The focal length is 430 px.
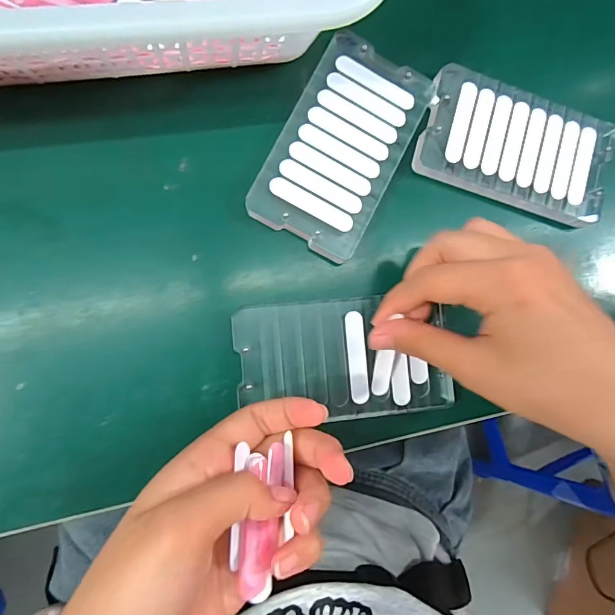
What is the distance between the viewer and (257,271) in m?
0.25

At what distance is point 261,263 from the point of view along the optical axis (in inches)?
9.85

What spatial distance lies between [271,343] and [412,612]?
184 millimetres

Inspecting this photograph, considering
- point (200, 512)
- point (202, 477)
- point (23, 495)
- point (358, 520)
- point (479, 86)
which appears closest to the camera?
point (200, 512)

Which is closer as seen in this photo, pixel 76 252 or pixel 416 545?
pixel 76 252

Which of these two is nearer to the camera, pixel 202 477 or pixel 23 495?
pixel 202 477

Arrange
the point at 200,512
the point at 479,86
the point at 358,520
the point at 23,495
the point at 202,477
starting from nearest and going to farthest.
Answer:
the point at 200,512
the point at 202,477
the point at 23,495
the point at 479,86
the point at 358,520

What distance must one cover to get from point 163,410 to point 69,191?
0.431ft

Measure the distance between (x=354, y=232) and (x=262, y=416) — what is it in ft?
0.38

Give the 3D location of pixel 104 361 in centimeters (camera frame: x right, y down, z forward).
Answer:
(-11.0, 2.9, 23.5)

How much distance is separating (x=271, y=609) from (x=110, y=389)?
16.6 cm

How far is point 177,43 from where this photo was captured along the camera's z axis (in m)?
0.21

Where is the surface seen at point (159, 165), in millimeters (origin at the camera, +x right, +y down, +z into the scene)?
(-84, -81, 246)

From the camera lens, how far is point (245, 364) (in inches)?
9.35

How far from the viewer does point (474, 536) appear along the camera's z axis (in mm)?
1008

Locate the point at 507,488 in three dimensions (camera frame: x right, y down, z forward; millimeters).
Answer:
(434, 393, 938)

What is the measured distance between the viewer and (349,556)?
1.048 feet

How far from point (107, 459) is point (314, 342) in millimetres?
128

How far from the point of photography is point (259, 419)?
0.21 meters

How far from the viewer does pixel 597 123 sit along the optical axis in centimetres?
27.6

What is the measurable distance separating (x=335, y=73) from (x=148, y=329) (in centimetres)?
18.3

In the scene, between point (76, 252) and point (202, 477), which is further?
point (76, 252)

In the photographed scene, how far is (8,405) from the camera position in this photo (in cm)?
22.6
